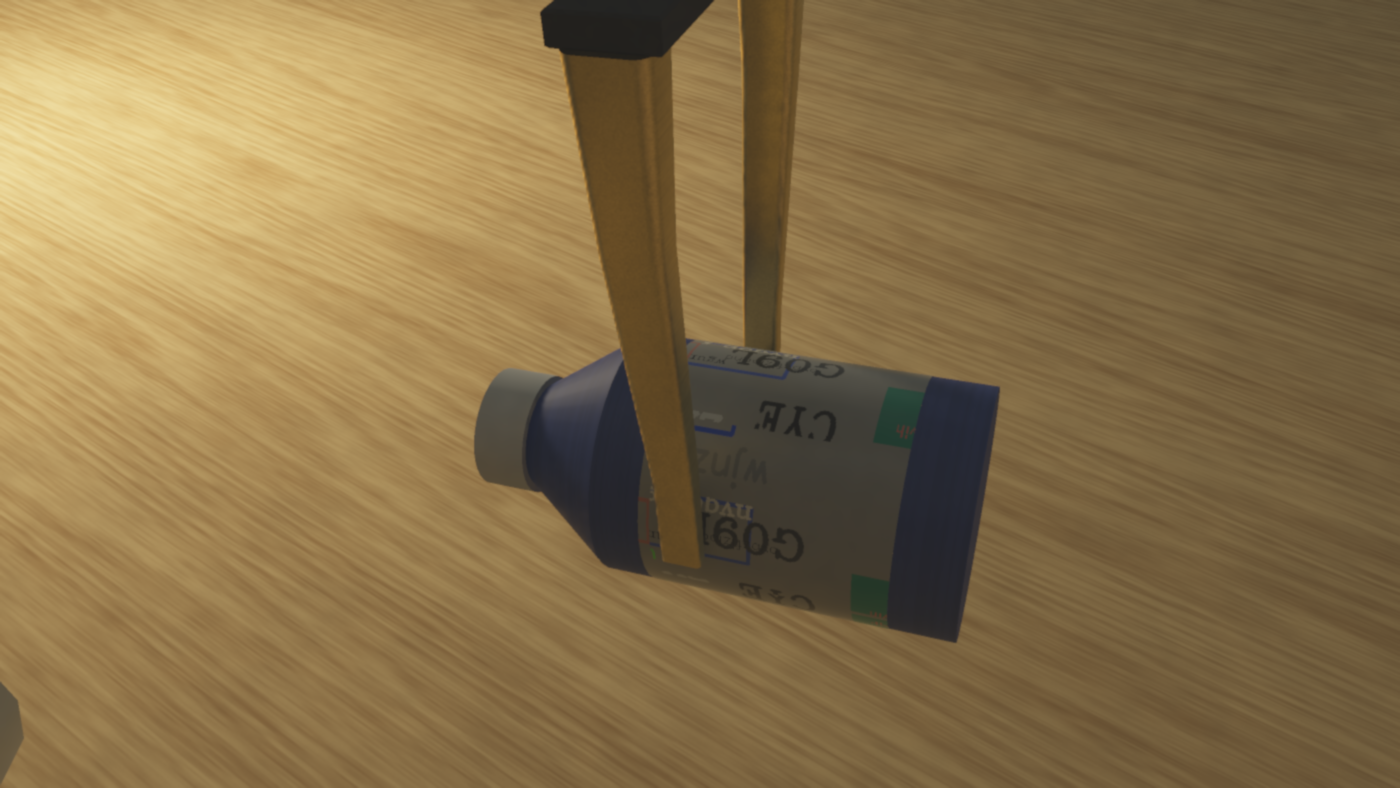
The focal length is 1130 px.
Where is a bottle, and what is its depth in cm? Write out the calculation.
Location: (775, 477)
Edge pixels: (708, 589), (748, 347)
Size in pixels = √((748 − 708)² + (589 − 347)²) = 245 px
Real size ≈ 5.6 cm
Depth = focal length × real size ÷ size in pixels = 1130 × 5.6 ÷ 245 = 25.8 cm
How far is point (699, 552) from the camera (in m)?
0.246
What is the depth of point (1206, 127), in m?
1.275
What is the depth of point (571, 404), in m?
0.265
